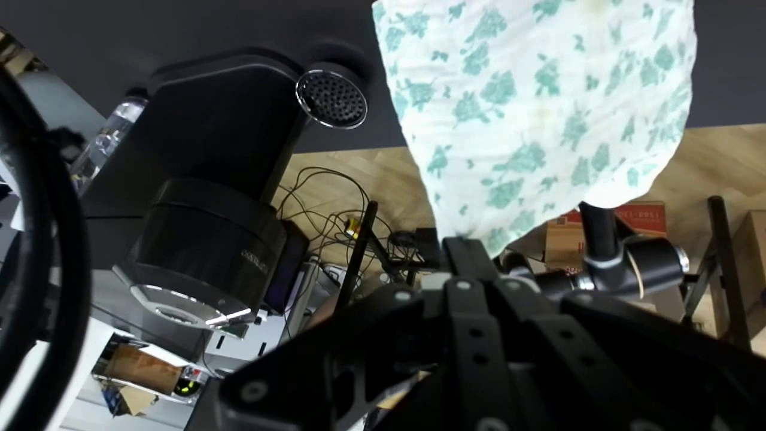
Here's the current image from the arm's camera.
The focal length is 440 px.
What's the minimum gripper opening that fits around the round perforated tray? Answer: A gripper closing on the round perforated tray needs an opening of about 3.6 inches.
In three-dimensional space, how far apart are the round perforated tray located at [333, 99] and the black jointed stand located at [655, 263]? Answer: Between the round perforated tray and the black jointed stand, the distance is 15.1 inches.
How much distance separates the camera from the round perforated tray? Answer: Along the camera's viewing axis, the round perforated tray is 21.1 inches out.
How far is the black jointed stand from me, looking through this camera? Answer: The black jointed stand sits 11.9 inches from the camera.
Work out how far the tall black machine is from the camera's viewpoint. Answer: Judging by eye, the tall black machine is 16.2 inches from the camera.
